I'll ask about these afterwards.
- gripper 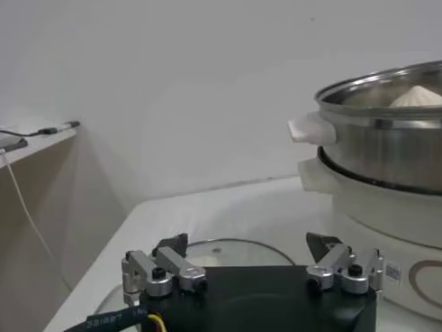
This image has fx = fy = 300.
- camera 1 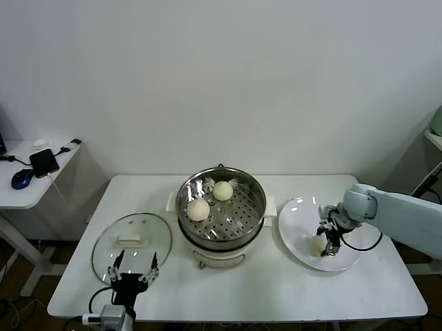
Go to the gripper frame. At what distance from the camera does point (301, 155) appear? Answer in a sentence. Point (301, 155) sits about 66.9 cm away.
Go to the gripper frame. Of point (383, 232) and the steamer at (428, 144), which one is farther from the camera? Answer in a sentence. It's point (383, 232).
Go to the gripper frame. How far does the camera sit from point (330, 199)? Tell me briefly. Close to 54.9 cm.
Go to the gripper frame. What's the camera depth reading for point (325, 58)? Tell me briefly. Depth: 59.7 cm.
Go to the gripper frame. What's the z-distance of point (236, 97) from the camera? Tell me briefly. Estimated at 64.1 cm.
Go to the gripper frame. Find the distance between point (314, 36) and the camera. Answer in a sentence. Point (314, 36) sits about 58.4 cm away.
